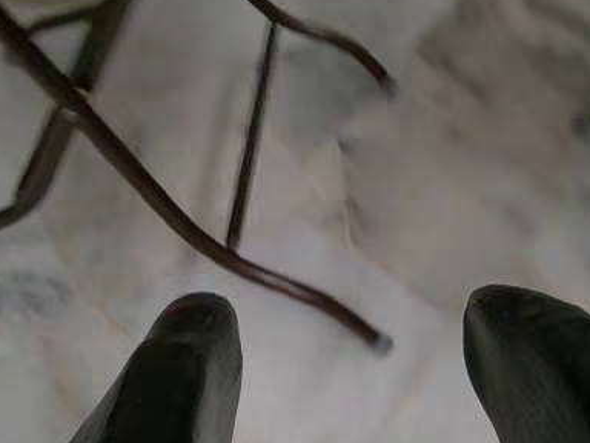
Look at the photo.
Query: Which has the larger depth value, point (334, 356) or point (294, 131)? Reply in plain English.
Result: Between point (334, 356) and point (294, 131), the greater distance from the camera belongs to point (294, 131).
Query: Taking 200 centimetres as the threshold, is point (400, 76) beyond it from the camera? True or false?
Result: false
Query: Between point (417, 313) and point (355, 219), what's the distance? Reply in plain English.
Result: The Euclidean distance from point (417, 313) to point (355, 219) measures 16.4 centimetres.
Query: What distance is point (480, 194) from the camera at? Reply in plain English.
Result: The picture puts point (480, 194) at a depth of 92.7 centimetres.
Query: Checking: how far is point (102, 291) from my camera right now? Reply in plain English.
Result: By my estimate, point (102, 291) is 81.7 centimetres from the camera.
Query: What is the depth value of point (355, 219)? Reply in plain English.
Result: The depth of point (355, 219) is 89.4 centimetres.
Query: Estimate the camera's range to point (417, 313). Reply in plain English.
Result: The depth of point (417, 313) is 81.8 centimetres.
